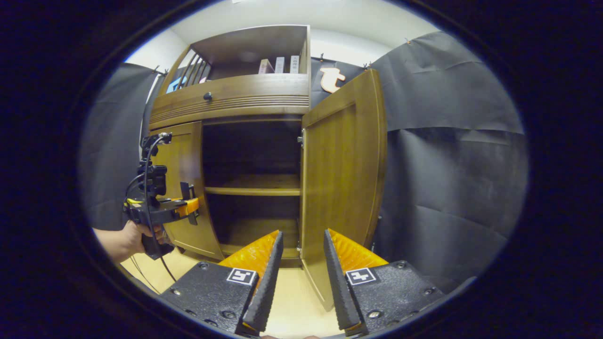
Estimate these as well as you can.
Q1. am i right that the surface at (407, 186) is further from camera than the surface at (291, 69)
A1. Yep

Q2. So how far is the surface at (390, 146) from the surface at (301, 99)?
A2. 73.1 centimeters

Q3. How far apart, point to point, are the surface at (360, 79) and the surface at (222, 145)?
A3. 70.6 centimeters

